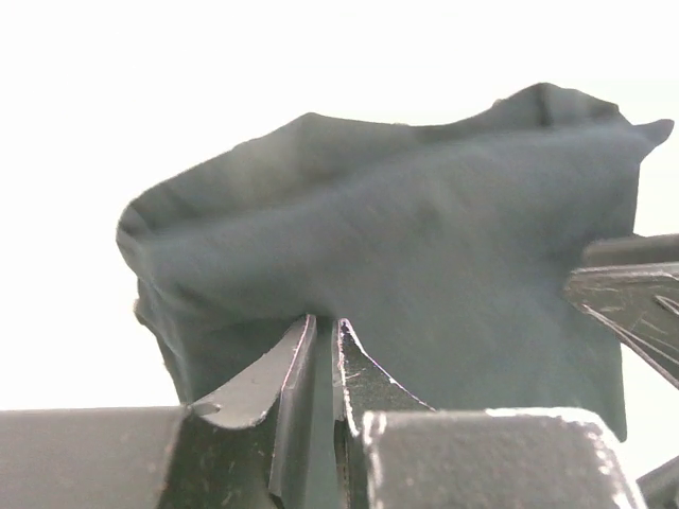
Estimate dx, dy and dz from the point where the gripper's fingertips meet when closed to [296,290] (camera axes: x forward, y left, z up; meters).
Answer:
(0.005, 0.010, 0.013)

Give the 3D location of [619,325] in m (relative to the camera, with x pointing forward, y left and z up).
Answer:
(0.171, -0.114, -0.028)

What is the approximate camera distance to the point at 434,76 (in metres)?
0.19

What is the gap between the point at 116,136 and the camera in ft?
0.47

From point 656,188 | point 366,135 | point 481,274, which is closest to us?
point 366,135

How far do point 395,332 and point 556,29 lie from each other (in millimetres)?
185

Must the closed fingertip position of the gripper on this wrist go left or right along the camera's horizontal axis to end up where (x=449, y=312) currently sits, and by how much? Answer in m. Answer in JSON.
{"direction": "right", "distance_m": 0.055}

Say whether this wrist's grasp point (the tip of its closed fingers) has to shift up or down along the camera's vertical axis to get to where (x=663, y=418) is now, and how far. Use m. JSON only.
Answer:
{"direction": "down", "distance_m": 0.118}

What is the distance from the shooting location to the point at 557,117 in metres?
0.22

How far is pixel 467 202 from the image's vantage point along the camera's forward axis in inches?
7.17

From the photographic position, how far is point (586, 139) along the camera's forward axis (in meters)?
0.21

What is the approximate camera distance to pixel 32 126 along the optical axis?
0.13m

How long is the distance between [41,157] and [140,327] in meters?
0.07

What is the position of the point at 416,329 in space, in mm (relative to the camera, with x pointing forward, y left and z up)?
(182, -31, -31)

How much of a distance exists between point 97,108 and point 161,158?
2.5 cm

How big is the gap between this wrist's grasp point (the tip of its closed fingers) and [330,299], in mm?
15

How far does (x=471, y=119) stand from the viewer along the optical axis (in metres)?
0.20

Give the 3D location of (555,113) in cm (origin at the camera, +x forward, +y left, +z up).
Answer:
(21.5, -11.0, 7.5)

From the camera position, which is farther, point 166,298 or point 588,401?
point 588,401

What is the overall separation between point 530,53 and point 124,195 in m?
0.21

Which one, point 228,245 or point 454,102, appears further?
point 454,102

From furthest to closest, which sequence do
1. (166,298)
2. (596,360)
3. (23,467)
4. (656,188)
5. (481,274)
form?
(656,188), (596,360), (481,274), (166,298), (23,467)

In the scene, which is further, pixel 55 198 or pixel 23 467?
pixel 55 198

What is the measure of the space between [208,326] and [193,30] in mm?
107

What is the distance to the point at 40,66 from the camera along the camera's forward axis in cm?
13.2

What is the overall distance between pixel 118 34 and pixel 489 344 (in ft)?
0.66

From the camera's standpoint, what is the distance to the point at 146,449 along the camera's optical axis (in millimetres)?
34
